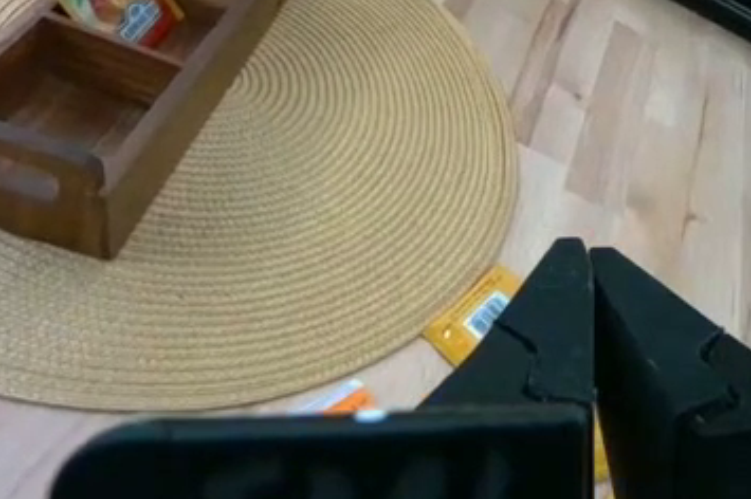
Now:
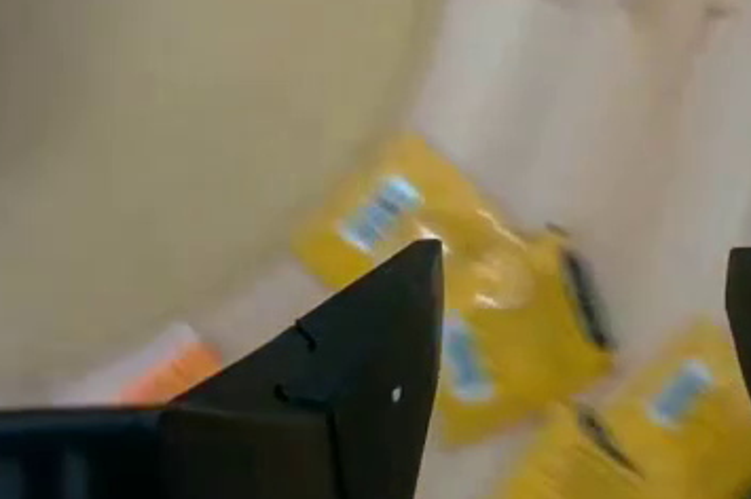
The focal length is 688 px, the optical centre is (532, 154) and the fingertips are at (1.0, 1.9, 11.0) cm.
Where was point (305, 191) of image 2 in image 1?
[433, 298]
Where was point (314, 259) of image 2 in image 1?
[438, 340]
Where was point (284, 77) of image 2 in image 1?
[419, 224]
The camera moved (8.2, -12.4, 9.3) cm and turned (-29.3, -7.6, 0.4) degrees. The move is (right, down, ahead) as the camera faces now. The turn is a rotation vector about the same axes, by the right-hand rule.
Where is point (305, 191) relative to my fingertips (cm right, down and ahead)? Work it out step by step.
In image 1: (433, 298)
Lens distortion: small
Without the rotation = (433, 298) rotated by (29.3, 7.6, -0.4) degrees = (525, -62)
Disparity in y = -62 − 191 = -253 px
Pixels from centre = -62 − 154 = -216 px
Depth = (focal length × move down − pixels from centre × move ahead) ÷ disparity = (688 × (-12.4) − (-216) × 9.3) ÷ (-253) = (-8531.2 − (-2008.8)) ÷ (-253) = -6522.4 ÷ (-253) = 25.8 cm
Right of the camera = (x − centre x) × depth ÷ focal length = (305 − 532) × 25.8 ÷ 688 = -8.5 cm
Down from the camera = (y − centre y) × depth ÷ focal length = (191 − 154) × 25.8 ÷ 688 = 1.4 cm
Offset = (right, down, depth) − fingertips = (-8.5, 1.4, 25.8) − (1.0, 1.9, 11.0) = (-9.5, -0.5, 14.8) cm
Is that point where the fingertips would close? no
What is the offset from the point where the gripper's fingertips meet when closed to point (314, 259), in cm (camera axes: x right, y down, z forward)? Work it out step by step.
In image 1: (438, 340)
Lens distortion: small
Without the rotation = (438, 340) rotated by (29.3, 7.6, -0.4) degrees = (532, -20)
Disparity in y = -20 − 259 = -279 px
Pixels from centre = -20 − 154 = -174 px
Depth = (focal length × move down − pixels from centre × move ahead) ÷ disparity = (688 × (-12.4) − (-174) × 9.3) ÷ (-279) = (-8531.2 − (-1618.2)) ÷ (-279) = -6913 ÷ (-279) = 24.8 cm
Right of the camera = (x − centre x) × depth ÷ focal length = (314 − 532) × 24.8 ÷ 688 = -7.9 cm
Down from the camera = (y − centre y) × depth ÷ focal length = (259 − 154) × 24.8 ÷ 688 = 3.8 cm
Offset = (right, down, depth) − fingertips = (-7.9, 3.8, 24.8) − (1.0, 1.9, 11.0) = (-8.9, 1.9, 13.8) cm
Is that point where the fingertips would close? no
